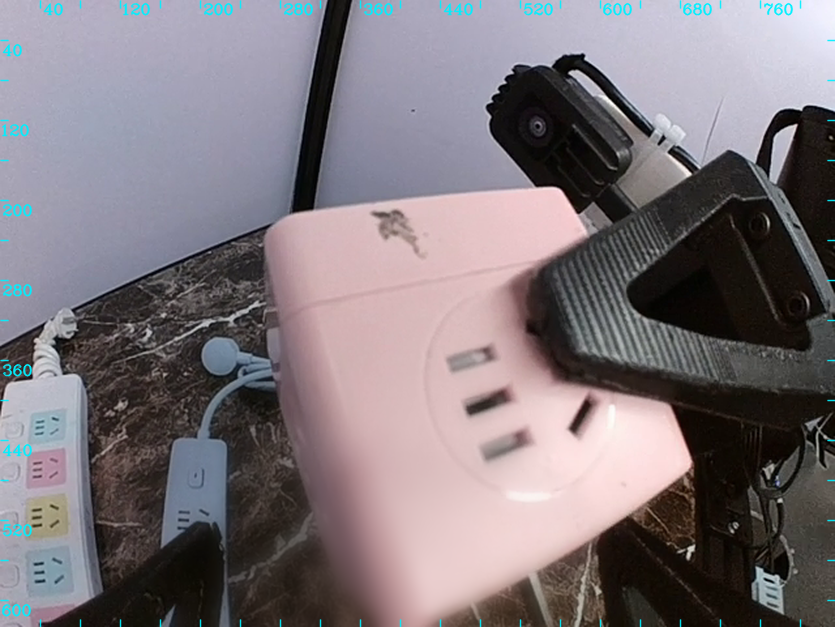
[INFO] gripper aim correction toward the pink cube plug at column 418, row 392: left: 1 millimetre; up: 55 millimetres
